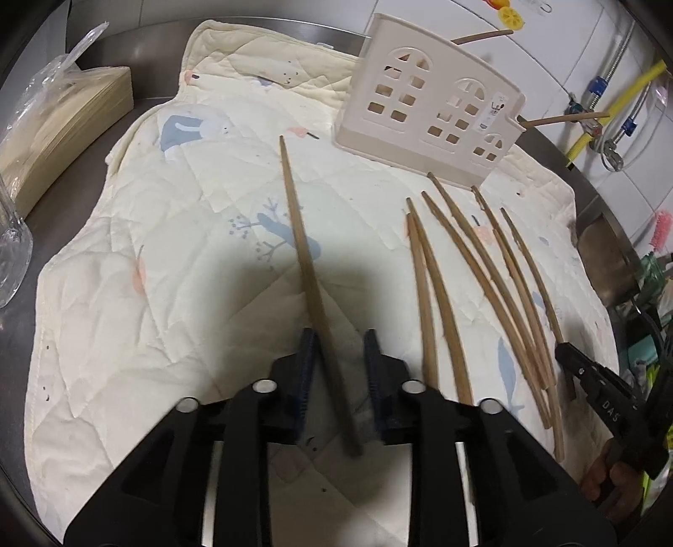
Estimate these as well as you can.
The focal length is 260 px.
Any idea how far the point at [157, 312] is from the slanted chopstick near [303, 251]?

9.1 cm.

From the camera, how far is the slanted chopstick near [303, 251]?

15.4 cm.

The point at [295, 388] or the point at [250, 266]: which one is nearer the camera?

The point at [295, 388].

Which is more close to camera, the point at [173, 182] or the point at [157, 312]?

The point at [157, 312].

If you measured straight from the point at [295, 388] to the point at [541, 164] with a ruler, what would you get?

52.9 cm.

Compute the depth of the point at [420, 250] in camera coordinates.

18.4 cm.

